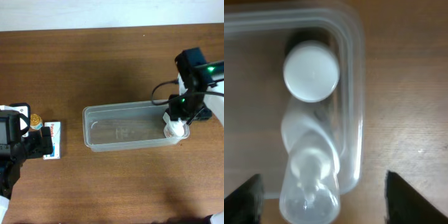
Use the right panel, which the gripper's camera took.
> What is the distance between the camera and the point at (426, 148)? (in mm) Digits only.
267
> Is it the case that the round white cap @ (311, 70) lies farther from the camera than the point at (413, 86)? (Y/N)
N
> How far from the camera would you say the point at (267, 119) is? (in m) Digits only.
0.235
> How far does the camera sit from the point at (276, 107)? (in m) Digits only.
0.230
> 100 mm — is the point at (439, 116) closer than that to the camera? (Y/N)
N
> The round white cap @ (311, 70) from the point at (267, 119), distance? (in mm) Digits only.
152
